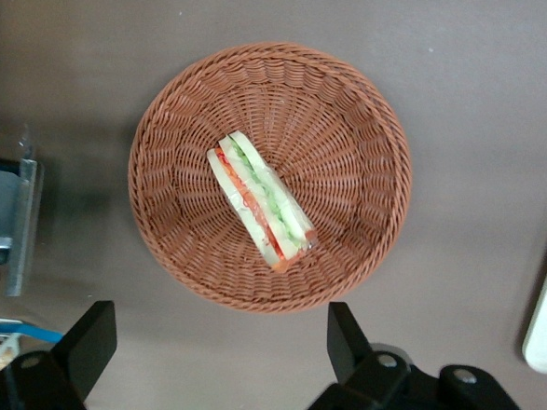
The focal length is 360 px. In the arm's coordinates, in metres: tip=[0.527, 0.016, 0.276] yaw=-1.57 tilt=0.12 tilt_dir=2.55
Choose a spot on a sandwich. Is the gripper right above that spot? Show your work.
Sandwich: at (262, 200)
Spot straight below the gripper: (250, 192)
Offset right in the image ~ 0.011 m
Offset up in the image ~ -0.005 m
Image right, in the arm's axes = (cos(yaw), sin(yaw)) = (cos(-1.57), sin(-1.57)) = (0.001, -1.000)
Image up, in the arm's axes = (-sin(yaw), cos(yaw)) = (1.000, 0.001)
Move = offset right * image right + offset up * image up = 0.011 * (0.001, -1.000) + (-0.005) * (1.000, 0.001) = (-0.005, -0.011) m
New position = tip + move = (0.527, 0.016) + (-0.005, -0.011) = (0.522, 0.005) m
Distance to move = sqrt((-0.005)**2 + (-0.011)**2) = 0.012 m
Lined up (within 0.02 m)? 0.012 < 0.02, so yes
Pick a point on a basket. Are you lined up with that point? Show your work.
Basket: at (350, 130)
Spot straight below the gripper: (250, 192)
Offset right in the image ~ 0.106 m
Offset up in the image ~ 0.051 m
Image right, in the arm's axes = (cos(yaw), sin(yaw)) = (cos(-1.57), sin(-1.57)) = (0.001, -1.000)
Image up, in the arm's axes = (-sin(yaw), cos(yaw)) = (1.000, 0.001)
Move = offset right * image right + offset up * image up = 0.106 * (0.001, -1.000) + 0.051 * (1.000, 0.001) = (0.051, -0.106) m
New position = tip + move = (0.527, 0.016) + (0.051, -0.106) = (0.578, -0.090) m
Distance to move = sqrt(0.051**2 + (-0.106)**2) = 0.118 m
Lined up (within 0.02 m)? 0.118 >= 0.02, so no
